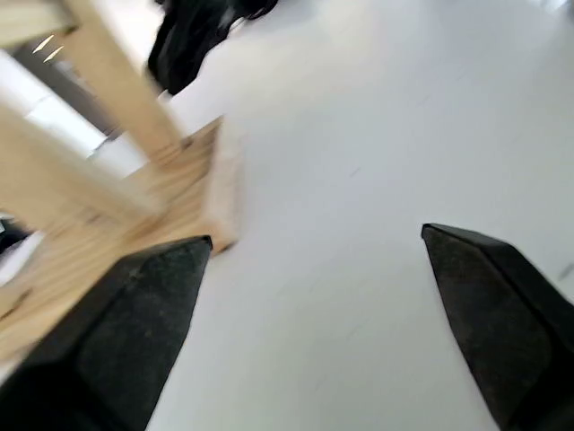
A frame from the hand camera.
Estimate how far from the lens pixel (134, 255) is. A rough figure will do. Approximately 7 centimeters.
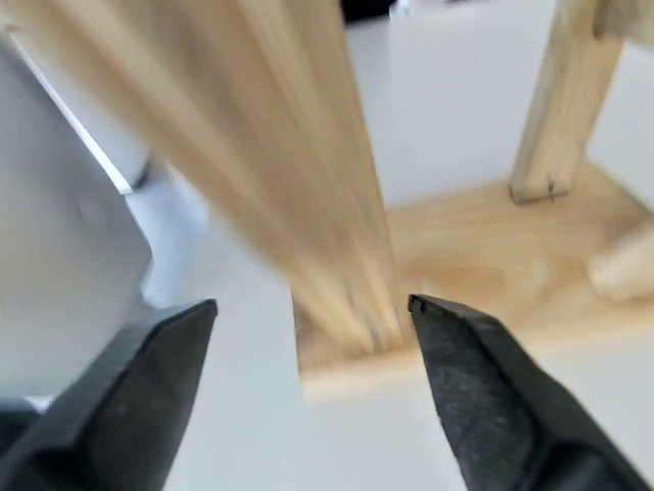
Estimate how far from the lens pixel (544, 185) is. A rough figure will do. Approximately 20 centimeters.
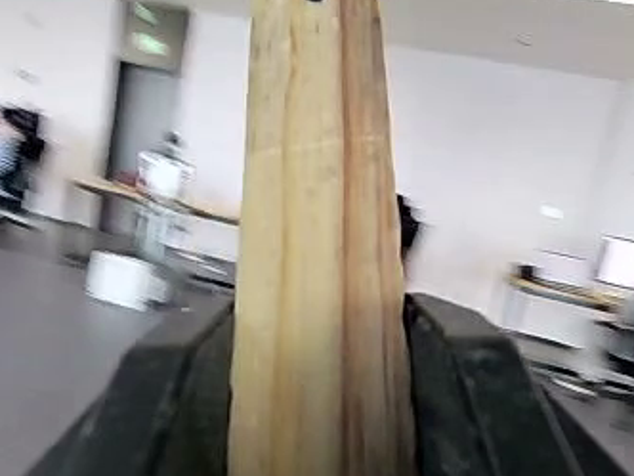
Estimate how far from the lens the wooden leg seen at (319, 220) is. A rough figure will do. Approximately 9 centimeters.
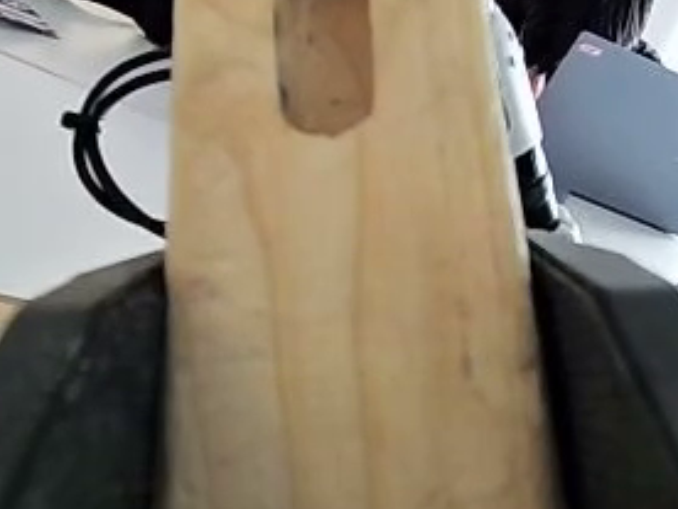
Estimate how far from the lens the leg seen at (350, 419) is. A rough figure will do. Approximately 8 centimeters.
